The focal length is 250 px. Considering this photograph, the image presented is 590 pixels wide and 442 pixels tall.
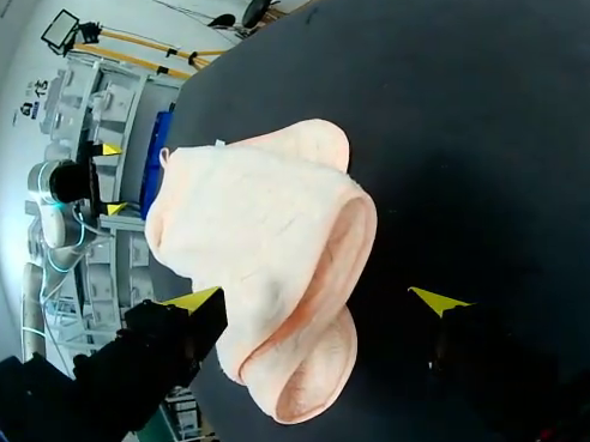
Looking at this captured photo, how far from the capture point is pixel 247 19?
1.150 meters

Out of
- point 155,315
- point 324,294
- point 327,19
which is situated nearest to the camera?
point 155,315

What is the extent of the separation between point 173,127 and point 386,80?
753 mm

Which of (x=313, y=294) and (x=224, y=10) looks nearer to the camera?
(x=313, y=294)

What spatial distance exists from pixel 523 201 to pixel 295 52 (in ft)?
0.785

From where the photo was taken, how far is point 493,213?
88 mm

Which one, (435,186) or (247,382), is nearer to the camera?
(435,186)

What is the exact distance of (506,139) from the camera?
0.082 meters

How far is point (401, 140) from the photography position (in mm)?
128

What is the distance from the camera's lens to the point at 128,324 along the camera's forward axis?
64 mm

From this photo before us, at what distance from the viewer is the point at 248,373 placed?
14.8 cm

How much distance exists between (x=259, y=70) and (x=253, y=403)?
0.405 meters

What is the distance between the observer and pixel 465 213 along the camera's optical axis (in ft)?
0.327

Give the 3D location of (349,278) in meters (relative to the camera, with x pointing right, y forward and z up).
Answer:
(0.028, 0.129, -0.031)

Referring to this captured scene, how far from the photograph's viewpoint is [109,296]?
177.4 cm

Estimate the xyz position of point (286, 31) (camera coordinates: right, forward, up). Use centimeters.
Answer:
(-1.6, 23.8, 22.2)

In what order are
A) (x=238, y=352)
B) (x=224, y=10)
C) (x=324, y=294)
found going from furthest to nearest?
(x=224, y=10), (x=238, y=352), (x=324, y=294)

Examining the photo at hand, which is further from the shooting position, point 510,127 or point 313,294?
point 313,294

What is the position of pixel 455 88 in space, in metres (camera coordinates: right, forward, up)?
(0.084, 0.101, 0.071)

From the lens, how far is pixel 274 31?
261 millimetres

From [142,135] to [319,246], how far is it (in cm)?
218.4

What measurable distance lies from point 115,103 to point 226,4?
1.463 metres

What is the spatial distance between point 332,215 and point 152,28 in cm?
253.7
